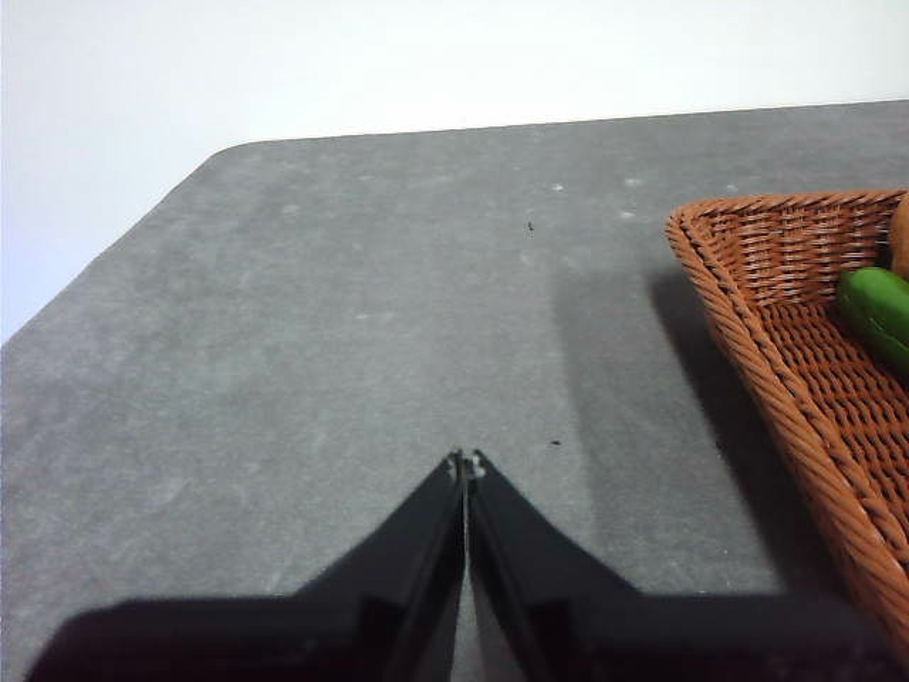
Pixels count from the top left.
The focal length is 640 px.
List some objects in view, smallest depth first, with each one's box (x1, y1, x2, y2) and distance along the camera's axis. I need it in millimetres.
green cucumber: [837, 267, 909, 377]; 309 mm
brown wicker basket: [666, 189, 909, 661]; 366 mm

